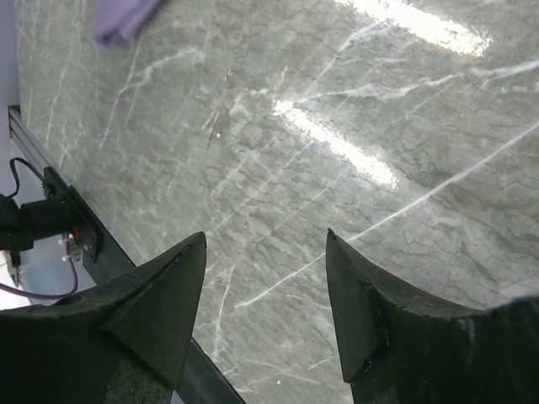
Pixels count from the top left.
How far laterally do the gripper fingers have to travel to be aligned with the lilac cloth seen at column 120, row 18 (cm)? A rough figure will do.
Close to 16 cm left.

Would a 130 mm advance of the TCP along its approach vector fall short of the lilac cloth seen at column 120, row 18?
Yep

